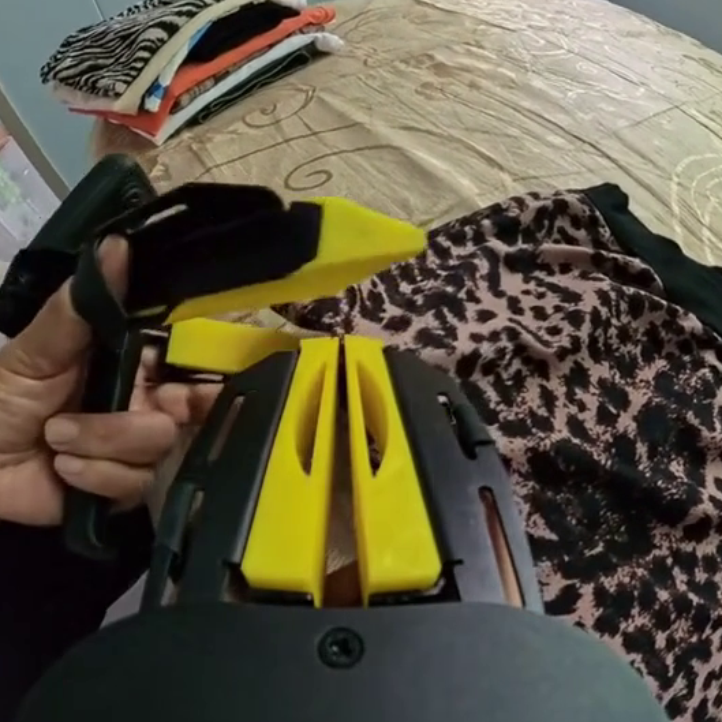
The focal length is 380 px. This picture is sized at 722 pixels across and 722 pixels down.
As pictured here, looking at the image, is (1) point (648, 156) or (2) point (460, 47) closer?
(1) point (648, 156)

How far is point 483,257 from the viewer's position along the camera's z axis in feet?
1.115

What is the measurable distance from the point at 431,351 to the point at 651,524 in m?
0.218

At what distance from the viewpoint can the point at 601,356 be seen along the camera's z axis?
0.929 feet

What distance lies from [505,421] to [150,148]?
685 mm

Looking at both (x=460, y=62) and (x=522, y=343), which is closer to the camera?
(x=522, y=343)

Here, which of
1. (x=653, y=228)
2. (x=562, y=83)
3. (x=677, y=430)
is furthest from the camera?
(x=562, y=83)

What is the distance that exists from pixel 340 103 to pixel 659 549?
0.684m

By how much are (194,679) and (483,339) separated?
291 mm

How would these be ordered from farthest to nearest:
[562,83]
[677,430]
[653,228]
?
[562,83]
[653,228]
[677,430]

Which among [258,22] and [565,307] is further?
[258,22]

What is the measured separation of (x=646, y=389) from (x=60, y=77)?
992 millimetres

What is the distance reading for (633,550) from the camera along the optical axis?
8.32 inches

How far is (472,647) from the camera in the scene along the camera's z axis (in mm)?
45

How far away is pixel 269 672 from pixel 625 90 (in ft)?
2.915

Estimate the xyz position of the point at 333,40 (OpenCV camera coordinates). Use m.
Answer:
(-0.053, -0.666, 0.624)

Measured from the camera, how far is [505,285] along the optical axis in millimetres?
322

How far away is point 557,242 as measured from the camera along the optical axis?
34.0 cm

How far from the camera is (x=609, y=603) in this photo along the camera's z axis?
19.8 centimetres

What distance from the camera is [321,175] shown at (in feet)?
1.421

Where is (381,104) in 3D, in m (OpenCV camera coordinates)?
(0.034, -0.397, 0.512)

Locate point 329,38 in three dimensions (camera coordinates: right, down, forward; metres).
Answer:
(-0.061, -0.666, 0.619)

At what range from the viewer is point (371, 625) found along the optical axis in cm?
4.8
